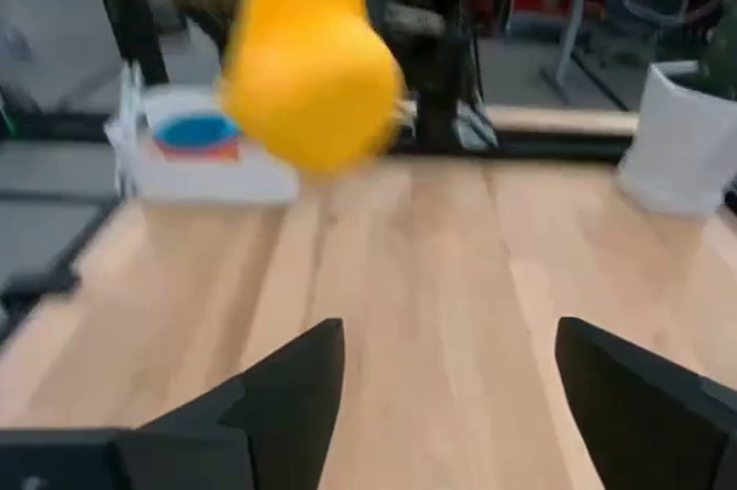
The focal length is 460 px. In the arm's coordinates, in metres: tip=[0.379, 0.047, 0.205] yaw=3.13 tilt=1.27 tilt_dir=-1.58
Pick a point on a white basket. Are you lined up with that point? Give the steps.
White basket: pixel (255, 179)
Where the gripper would land if it went straight down: below the picture
Error right in the picture ~ -0.167 m
Error up in the picture ~ 0.345 m
Picture right, in the arm's axes = (cos(yaw), sin(yaw)) = (cos(3.13), sin(3.13)) = (-1.000, 0.012)
Picture up, in the arm's axes = (-sin(yaw), cos(yaw)) = (-0.012, -1.000)
Move = error right * picture right + error up * picture up = -0.167 * (-1.000, 0.012) + 0.345 * (-0.012, -1.000) = (0.163, -0.347) m
New position = tip + move = (0.379, 0.047) + (0.163, -0.347) = (0.542, -0.300) m
Length of the move = sqrt(0.163**2 + (-0.347)**2) = 0.383 m
Lined up (within 0.02 m)? 0.383 >= 0.02, so no
